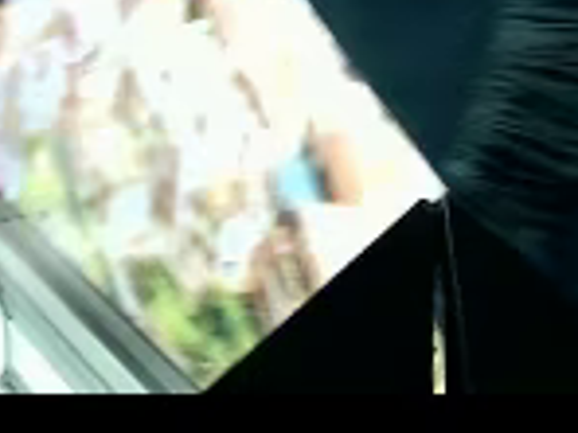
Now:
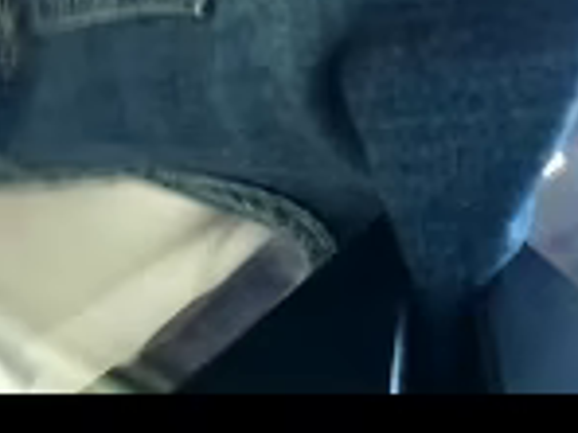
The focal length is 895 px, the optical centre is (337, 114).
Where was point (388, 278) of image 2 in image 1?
on the gripper
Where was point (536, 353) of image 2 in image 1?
on the gripper
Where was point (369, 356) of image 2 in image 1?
on the gripper
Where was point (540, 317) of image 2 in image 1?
on the gripper
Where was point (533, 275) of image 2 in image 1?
on the gripper
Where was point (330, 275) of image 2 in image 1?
on the gripper
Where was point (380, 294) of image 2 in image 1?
on the gripper
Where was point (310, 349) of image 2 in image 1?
on the gripper
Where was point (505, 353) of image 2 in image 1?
on the gripper
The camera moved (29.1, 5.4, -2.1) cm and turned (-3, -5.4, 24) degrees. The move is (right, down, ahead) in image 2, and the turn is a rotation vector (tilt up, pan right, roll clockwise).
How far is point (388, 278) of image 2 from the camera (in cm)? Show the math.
Same point in image 1: it moves with the camera, so can't triangulate
Depth: about 12.8 cm
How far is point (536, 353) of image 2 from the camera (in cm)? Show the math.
Same point in image 1: it moves with the camera, so can't triangulate
Depth: about 10.7 cm
